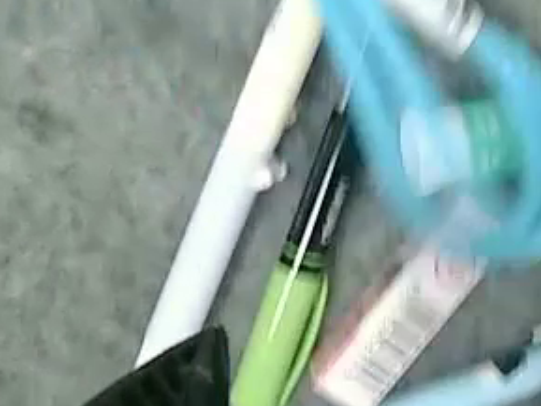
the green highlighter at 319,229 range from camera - 20 centimeters
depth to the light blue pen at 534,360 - 21 centimeters
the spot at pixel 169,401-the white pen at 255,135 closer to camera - the spot at pixel 169,401
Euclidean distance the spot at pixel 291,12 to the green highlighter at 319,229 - 5 centimeters
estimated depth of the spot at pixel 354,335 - 20 centimeters
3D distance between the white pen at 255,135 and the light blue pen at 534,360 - 9 centimeters
